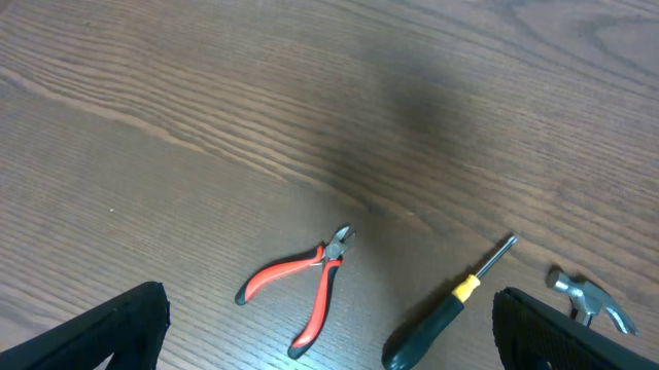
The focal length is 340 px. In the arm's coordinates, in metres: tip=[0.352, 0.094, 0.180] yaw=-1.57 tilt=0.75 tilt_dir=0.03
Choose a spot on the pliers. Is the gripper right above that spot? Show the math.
Pliers: at (325, 255)
Spot straight below the gripper: (336, 292)
Error right in the image ≈ -0.009 m
Error up in the image ≈ 0.029 m
Image right, in the arm's axes = (cos(yaw), sin(yaw)) = (cos(-1.57), sin(-1.57)) = (0.001, -1.000)
Image up, in the arm's axes = (-sin(yaw), cos(yaw)) = (1.000, 0.001)
Move = error right × image right + error up × image up = -0.009 × (0.001, -1.000) + 0.029 × (1.000, 0.001) = (0.029, 0.009) m
Goal = tip + move = (0.352, 0.094) + (0.029, 0.009) = (0.381, 0.103) m
Length of the move = √(0.029² + 0.009²) = 0.030 m
Lined up (within 0.02 m)? 0.030 ≥ 0.02, so no
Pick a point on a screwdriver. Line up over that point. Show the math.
Screwdriver: at (404, 353)
Spot straight below the gripper: (336, 292)
Error right in the image ≈ 0.051 m
Error up in the image ≈ -0.043 m
Image right, in the arm's axes = (cos(yaw), sin(yaw)) = (cos(-1.57), sin(-1.57)) = (0.001, -1.000)
Image up, in the arm's axes = (-sin(yaw), cos(yaw)) = (1.000, 0.001)
Move = error right × image right + error up × image up = 0.051 × (0.001, -1.000) + (-0.043) × (1.000, 0.001) = (-0.043, -0.051) m
Goal = tip + move = (0.352, 0.094) + (-0.043, -0.051) = (0.309, 0.043) m
Length of the move = √((-0.043)² + (-0.051)²) = 0.067 m
Lined up already (within 0.02 m)? 0.067 ≥ 0.02, so no
